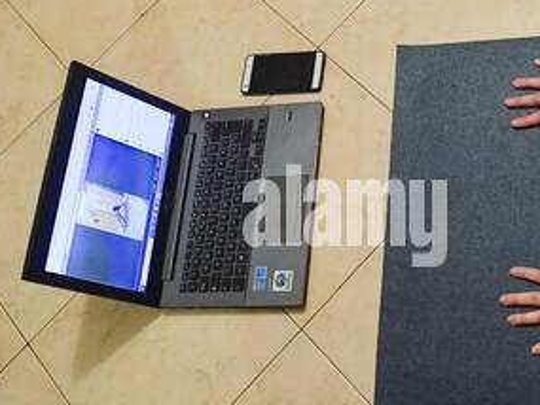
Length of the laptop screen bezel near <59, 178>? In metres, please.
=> 0.31 m end to end.
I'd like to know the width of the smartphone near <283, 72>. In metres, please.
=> The smartphone near <283, 72>: about 0.06 m.
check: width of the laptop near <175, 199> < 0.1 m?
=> No.
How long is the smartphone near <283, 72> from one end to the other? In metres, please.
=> Looks like 0.13 m.
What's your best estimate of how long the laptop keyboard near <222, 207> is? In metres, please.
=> 0.28 m end to end.
